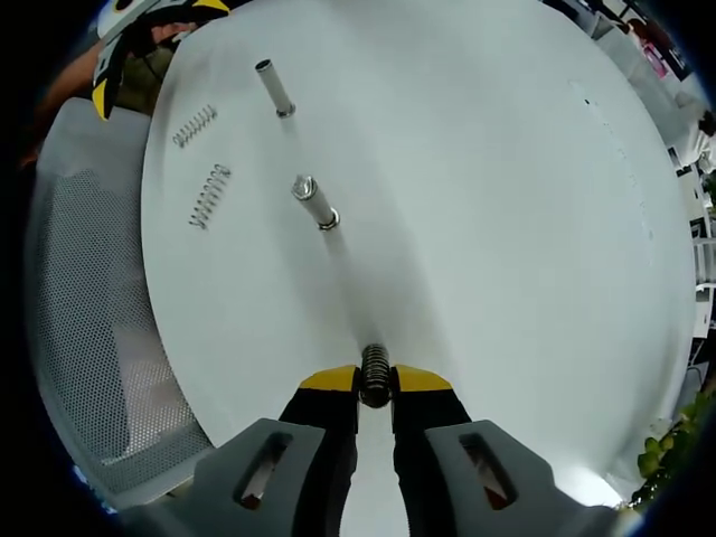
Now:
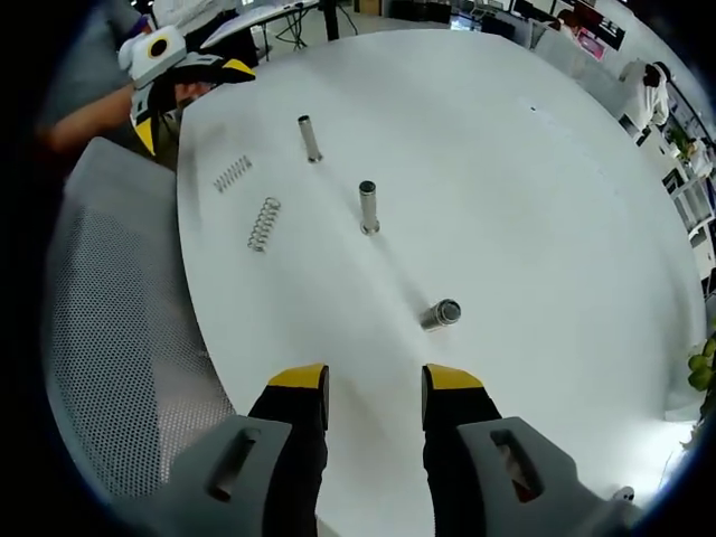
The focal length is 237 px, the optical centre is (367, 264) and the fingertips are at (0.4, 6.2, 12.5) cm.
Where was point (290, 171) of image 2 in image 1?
[255, 126]
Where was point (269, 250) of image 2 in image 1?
[211, 227]
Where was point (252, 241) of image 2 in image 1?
[195, 213]
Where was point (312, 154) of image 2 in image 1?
[281, 107]
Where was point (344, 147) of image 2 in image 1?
[325, 99]
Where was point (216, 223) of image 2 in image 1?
[170, 184]
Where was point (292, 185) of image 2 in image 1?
[253, 144]
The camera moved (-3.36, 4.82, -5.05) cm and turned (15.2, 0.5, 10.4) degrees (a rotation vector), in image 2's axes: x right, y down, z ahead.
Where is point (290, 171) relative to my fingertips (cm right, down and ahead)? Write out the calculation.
Same point in image 1: (255, 126)
Lens distortion: too large to triangulate
Depth ≈ 24.0 cm
Right of the camera ≈ -8.6 cm
Down from the camera ≈ -10.3 cm
From the fingertips = (right, down, depth) − fingertips = (-8.6, -10.3, 24.0) − (0.4, 6.2, 12.5) = (-9.0, -16.5, 11.5) cm
Between the fingers? no
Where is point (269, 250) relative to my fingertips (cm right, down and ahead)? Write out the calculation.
Same point in image 1: (211, 227)
Lens distortion: large, but it mostly cancels out here
With the camera's turn undone = (211, 227) rotated by (-15.2, -0.5, -10.4) degrees = (208, 319)
Shift in y = 319 − 250 = 69 px
Pixels from centre = 319 − 264 = 55 px
Depth = (focal length × move down − pixels from centre × move ahead) / shift = (237 × 4.82 − 55 × (-5.05)) / 69 = (1142.34 − (-277.75)) / 69 = 1420.09 / 69 = 20.6 cm
Right of the camera ≈ -9.1 cm
Down from the camera ≈ -1.2 cm
From the fingertips = (right, down, depth) − fingertips = (-9.1, -1.2, 20.6) − (0.4, 6.2, 12.5) = (-9.5, -7.4, 8.1) cm
Between the fingers? no
